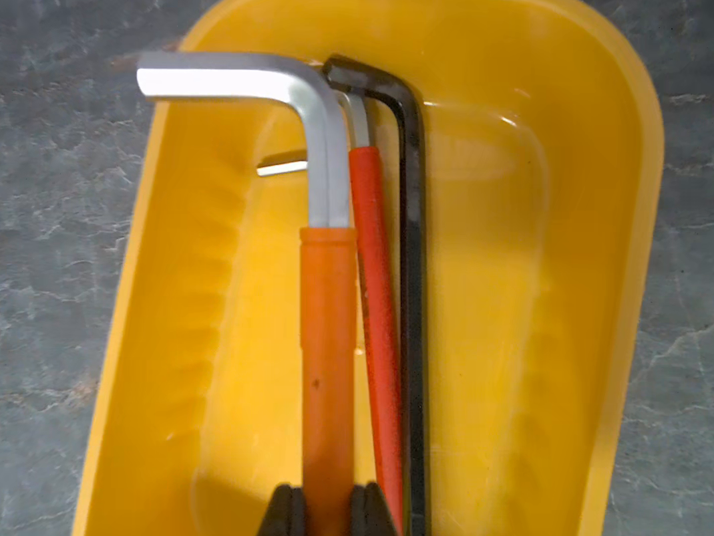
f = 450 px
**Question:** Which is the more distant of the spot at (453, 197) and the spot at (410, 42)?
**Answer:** Probably the spot at (453, 197).

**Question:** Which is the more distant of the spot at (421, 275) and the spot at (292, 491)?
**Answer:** Probably the spot at (421, 275).

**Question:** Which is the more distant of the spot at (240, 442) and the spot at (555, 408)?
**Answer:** Probably the spot at (240, 442).

